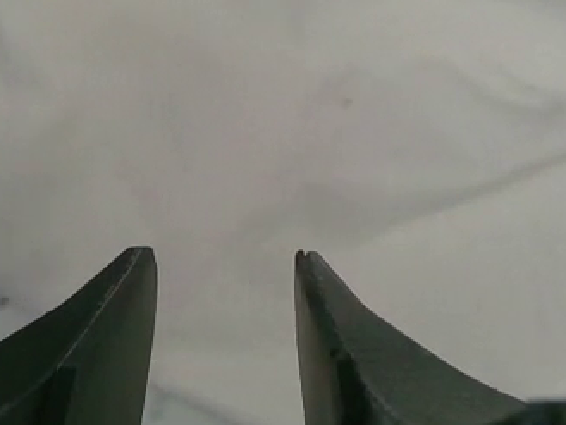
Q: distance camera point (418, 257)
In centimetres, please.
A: Roughly 30.9 cm from the viewpoint.
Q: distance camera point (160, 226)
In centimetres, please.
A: Roughly 26.5 cm from the viewpoint.
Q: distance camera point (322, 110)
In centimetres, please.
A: Roughly 28.1 cm from the viewpoint.
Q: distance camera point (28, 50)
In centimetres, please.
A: Roughly 23.8 cm from the viewpoint.
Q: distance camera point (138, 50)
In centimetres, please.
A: Roughly 25.1 cm from the viewpoint.
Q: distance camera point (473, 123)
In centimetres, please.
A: Roughly 30.8 cm from the viewpoint.
